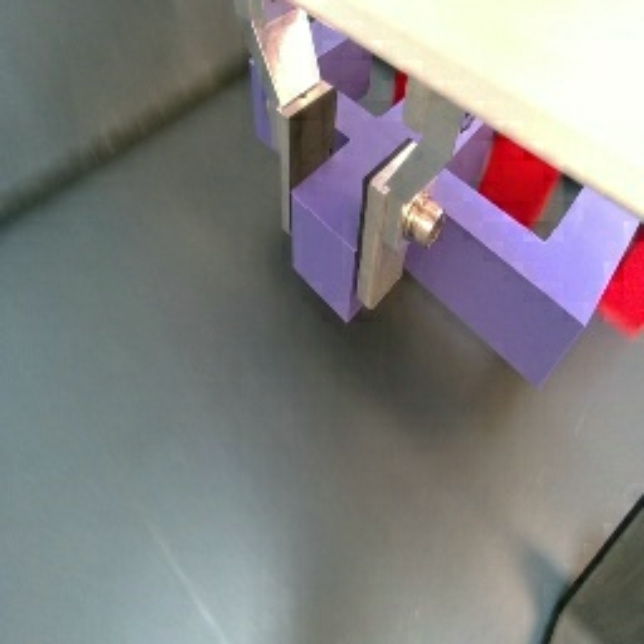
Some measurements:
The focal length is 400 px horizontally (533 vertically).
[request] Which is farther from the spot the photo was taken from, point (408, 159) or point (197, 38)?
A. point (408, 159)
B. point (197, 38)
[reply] B
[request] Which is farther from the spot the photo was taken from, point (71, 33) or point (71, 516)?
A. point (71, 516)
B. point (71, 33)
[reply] B
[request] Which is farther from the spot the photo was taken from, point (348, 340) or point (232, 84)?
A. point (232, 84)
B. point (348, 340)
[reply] A
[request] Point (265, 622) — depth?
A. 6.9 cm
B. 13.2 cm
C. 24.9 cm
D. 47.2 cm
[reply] B
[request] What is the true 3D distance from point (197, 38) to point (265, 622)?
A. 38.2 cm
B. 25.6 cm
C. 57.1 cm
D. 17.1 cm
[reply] B
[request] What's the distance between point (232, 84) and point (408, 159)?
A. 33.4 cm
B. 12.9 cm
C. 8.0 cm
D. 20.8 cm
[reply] D
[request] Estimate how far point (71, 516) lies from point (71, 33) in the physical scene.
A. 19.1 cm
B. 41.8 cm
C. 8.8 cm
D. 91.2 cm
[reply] A
